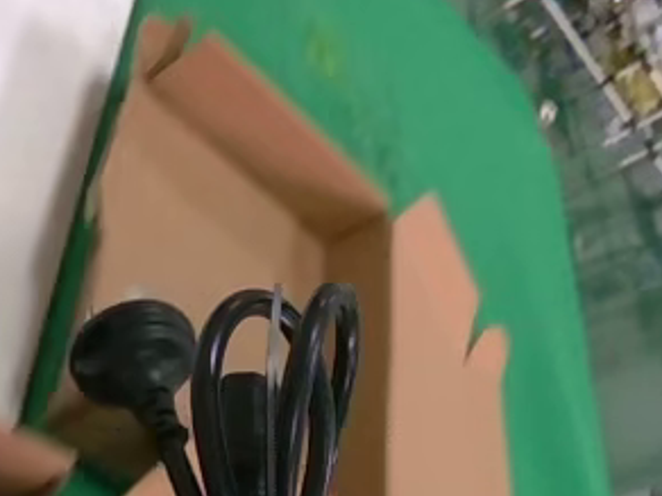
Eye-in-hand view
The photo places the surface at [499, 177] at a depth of 37 inches.
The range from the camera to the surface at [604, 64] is 189 inches.
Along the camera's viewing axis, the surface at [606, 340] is 146 inches out.
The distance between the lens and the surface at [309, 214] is 23 inches.
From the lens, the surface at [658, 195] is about 210 inches away.
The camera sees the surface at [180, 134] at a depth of 21 inches.
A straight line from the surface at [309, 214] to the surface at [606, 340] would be 131 inches long.
